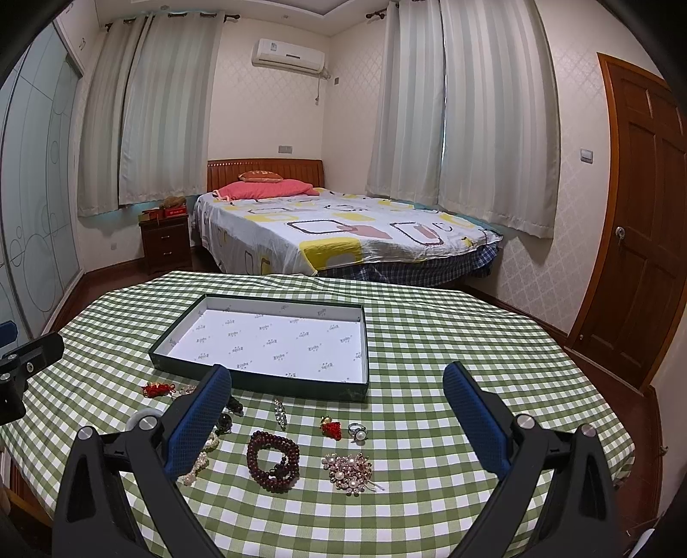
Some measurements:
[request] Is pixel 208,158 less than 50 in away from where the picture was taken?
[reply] No.
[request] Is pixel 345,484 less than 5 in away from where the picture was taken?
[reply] No.
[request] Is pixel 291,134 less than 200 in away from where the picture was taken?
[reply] Yes.
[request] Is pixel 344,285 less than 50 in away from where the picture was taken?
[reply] Yes.
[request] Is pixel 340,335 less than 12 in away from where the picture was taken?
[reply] No.
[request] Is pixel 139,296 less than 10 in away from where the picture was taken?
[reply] No.
